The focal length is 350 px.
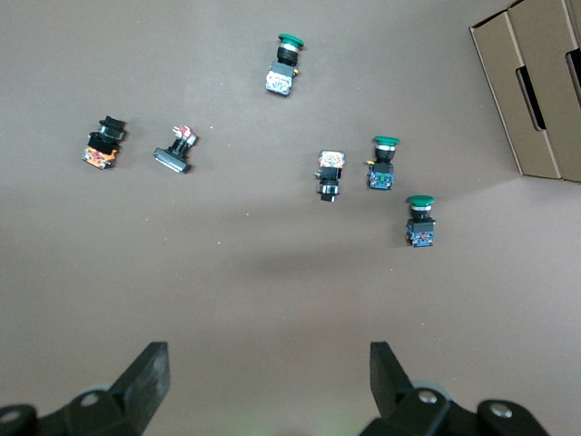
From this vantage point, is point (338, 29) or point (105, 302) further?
point (105, 302)

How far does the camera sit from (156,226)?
566mm

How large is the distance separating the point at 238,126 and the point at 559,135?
43.1 cm

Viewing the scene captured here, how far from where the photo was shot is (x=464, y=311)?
1.978 feet

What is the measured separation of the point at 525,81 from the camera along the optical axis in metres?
0.451

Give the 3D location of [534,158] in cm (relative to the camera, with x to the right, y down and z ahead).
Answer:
(34.9, -8.8, 50.3)

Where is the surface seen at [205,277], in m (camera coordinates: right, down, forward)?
(-0.146, 0.097, 0.586)

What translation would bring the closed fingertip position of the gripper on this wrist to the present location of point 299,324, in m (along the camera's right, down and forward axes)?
(0.022, 0.122, 0.442)

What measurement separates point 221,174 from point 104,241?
22.4 cm

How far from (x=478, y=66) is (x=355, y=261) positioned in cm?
34.9

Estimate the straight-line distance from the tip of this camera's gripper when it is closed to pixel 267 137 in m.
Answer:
0.418

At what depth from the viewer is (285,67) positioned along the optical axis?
0.491 m

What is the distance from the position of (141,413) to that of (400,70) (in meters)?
0.535

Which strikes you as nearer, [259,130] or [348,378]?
[259,130]

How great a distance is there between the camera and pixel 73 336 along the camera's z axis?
60.8cm

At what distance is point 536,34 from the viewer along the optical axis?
0.404 meters

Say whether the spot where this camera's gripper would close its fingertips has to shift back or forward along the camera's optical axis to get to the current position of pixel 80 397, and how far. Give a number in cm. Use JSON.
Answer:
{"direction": "back", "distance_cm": 5.7}

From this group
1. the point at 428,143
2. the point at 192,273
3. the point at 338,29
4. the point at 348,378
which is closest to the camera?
the point at 338,29

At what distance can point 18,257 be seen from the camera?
57.6cm

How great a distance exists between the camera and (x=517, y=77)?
1.512 feet

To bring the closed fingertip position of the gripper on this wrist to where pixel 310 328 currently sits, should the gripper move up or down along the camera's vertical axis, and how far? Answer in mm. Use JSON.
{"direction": "down", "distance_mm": 129}

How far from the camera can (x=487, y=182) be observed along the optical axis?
1.821 ft

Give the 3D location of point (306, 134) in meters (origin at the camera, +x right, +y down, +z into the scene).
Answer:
(0.021, -0.129, 0.537)

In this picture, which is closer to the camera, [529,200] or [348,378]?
[529,200]

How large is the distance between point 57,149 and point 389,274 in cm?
56.6

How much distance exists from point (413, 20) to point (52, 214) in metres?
0.631

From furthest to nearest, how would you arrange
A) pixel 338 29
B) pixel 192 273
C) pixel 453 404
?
pixel 192 273 > pixel 338 29 > pixel 453 404
